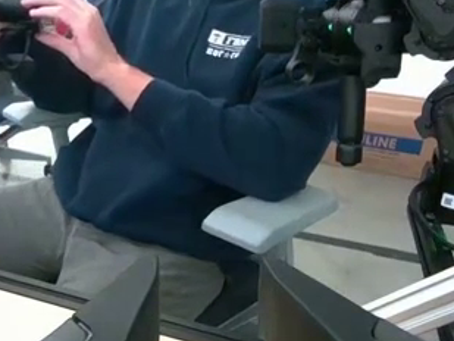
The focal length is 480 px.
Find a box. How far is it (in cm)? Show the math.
Pixel: (395, 152)
Edge pixels: (390, 174), (405, 98)
Size in the image = √((405 - 390)² + (174 - 98)²) = 77 px
True size ≈ 35.0 cm
Distance from the camera = focal length · true size / size in the image = 480 · 35.0 / 77 = 218.2 cm
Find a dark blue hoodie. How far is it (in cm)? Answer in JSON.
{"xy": [219, 138], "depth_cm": 51.7}
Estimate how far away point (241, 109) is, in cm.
52.0
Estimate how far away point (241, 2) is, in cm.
54.4
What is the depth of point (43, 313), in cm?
38.0
